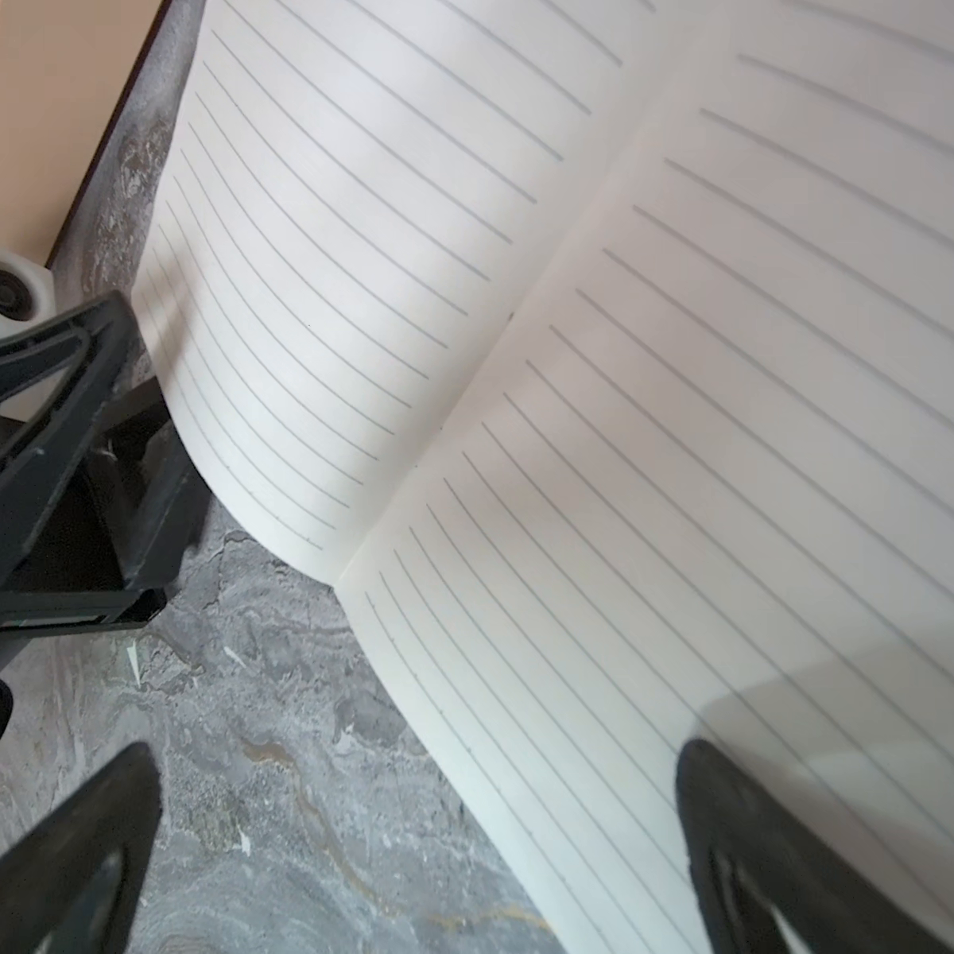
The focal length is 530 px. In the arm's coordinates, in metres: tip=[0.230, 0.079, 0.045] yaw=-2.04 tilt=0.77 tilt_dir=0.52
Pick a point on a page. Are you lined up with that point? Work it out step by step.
Page: pixel (396, 144)
Going straight down, the gripper lands at: (525, 698)
Gap right in the image ≈ -0.019 m
Gap up in the image ≈ 0.113 m
Image right, in the arm's axes = (cos(yaw), sin(yaw)) = (cos(-2.04), sin(-2.04)) = (-0.452, -0.892)
Image up, in the arm's axes = (-sin(yaw), cos(yaw)) = (0.892, -0.452)
Move = gap right * image right + gap up * image up = -0.019 * (-0.452, -0.892) + 0.113 * (0.892, -0.452) = (0.109, -0.034) m
Target = tip + move = (0.230, 0.079) + (0.109, -0.034) = (0.339, 0.045) m
Length of the move = sqrt(0.109^2 + (-0.034)^2) = 0.114 m
Lined up (within 0.02 m)? 0.114 >= 0.02, so no
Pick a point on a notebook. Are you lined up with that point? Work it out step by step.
Notebook: pixel (682, 335)
Going straight down, the gripper lands at: (525, 698)
Gap right in the image ≈ 0.032 m
Gap up in the image ≈ 0.074 m
Image right, in the arm's axes = (cos(yaw), sin(yaw)) = (cos(-2.04), sin(-2.04)) = (-0.452, -0.892)
Image up, in the arm's axes = (-sin(yaw), cos(yaw)) = (0.892, -0.452)
Move = gap right * image right + gap up * image up = 0.032 * (-0.452, -0.892) + 0.074 * (0.892, -0.452) = (0.052, -0.062) m
Target = tip + move = (0.230, 0.079) + (0.052, -0.062) = (0.282, 0.017) m
Length of the move = sqrt(0.052^2 + (-0.062)^2) = 0.081 m
Lined up (within 0.02 m)? 0.081 >= 0.02, so no
